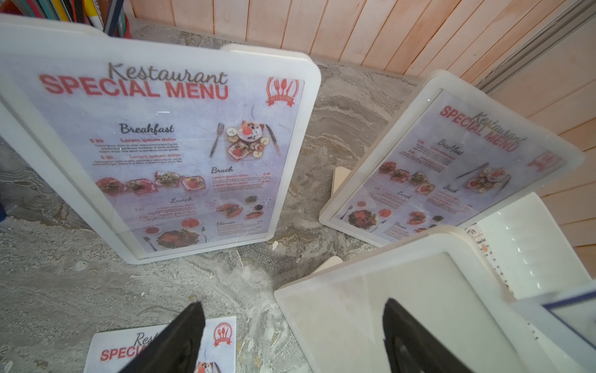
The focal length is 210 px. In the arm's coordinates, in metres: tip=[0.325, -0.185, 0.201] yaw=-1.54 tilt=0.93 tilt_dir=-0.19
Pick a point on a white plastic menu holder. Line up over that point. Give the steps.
White plastic menu holder: pixel (160, 134)
Where the gripper would land: (250, 298)
Offset right in the image ≈ -0.078 m
Offset up in the image ≈ 0.089 m
Image right, in the arm's axes = (cos(yaw), sin(yaw)) = (cos(-1.54), sin(-1.54)) = (0.031, -1.000)
Image up, in the arm's axes = (-sin(yaw), cos(yaw)) = (1.000, 0.031)
Move = offset right * image right + offset up * image up = -0.078 * (0.031, -1.000) + 0.089 * (1.000, 0.031) = (0.087, 0.081) m
New position = tip + move = (0.325, -0.185) + (0.087, 0.081) = (0.412, -0.104) m
Length of the move = sqrt(0.087^2 + 0.081^2) = 0.119 m
Already lined up (within 0.02 m)? 0.119 >= 0.02, so no
